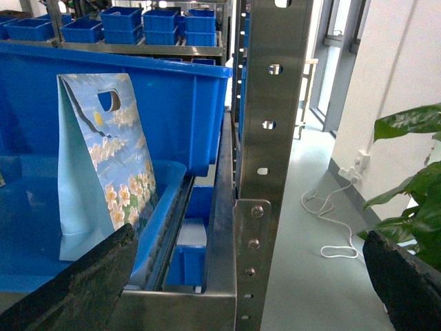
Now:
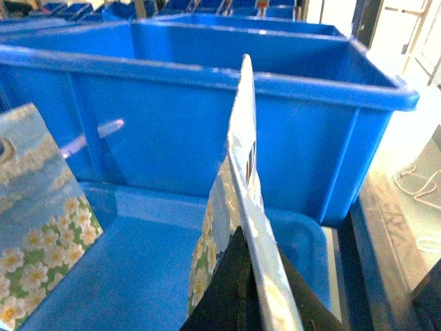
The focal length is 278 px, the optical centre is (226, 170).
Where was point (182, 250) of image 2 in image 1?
hidden
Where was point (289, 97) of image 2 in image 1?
[153, 69]
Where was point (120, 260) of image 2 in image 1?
[19, 198]
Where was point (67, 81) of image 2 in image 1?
out of view
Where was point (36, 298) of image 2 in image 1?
out of view
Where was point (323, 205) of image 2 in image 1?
[190, 154]
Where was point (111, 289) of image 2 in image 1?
[8, 212]
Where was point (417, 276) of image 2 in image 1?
hidden
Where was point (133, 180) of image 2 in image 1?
[38, 147]
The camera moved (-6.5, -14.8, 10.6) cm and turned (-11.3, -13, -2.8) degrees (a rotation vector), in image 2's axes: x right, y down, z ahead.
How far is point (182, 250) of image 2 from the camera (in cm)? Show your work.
Same point in image 1: hidden, so can't triangulate
Depth ≈ 31.2 cm
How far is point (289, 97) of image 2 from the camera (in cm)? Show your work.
Same point in image 1: (153, 69)
Lens distortion: small
With the camera's turn undone = (153, 69) rotated by (11.3, 13, 2.8) degrees = (221, 3)
Shift in y = 3 - 97 = -94 px
Pixels from centre = 3 - 170 = -167 px
Depth = (focal length × move down - pixels from centre × move ahead) / shift = (278 × (-14.8) - (-167) × 10.6) / (-94) = (-4114.4 - (-1770.2)) / (-94) = -2344.2 / (-94) = 24.9 cm
